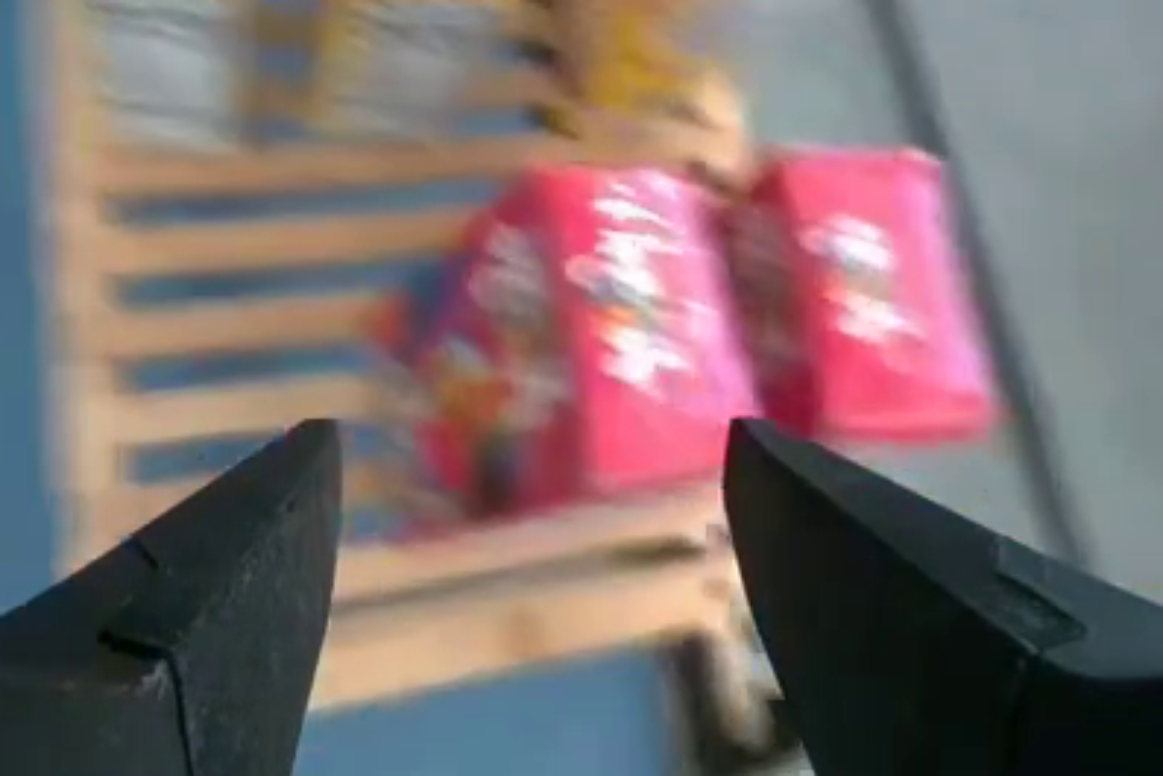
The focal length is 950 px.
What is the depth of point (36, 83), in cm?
48.2
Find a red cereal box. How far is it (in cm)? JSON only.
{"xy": [859, 317], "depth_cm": 21.1}
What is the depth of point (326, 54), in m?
0.268
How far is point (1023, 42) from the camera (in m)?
1.956
